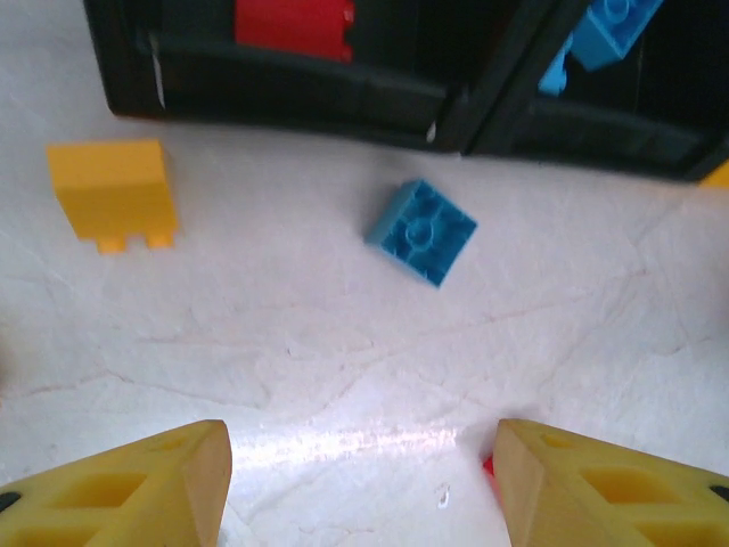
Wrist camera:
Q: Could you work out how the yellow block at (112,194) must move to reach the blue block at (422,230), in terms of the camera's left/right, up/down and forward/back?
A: right: 0.102 meters, down: 0.006 meters, forward: 0.051 meters
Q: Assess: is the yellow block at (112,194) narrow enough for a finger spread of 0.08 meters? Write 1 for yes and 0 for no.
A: 1
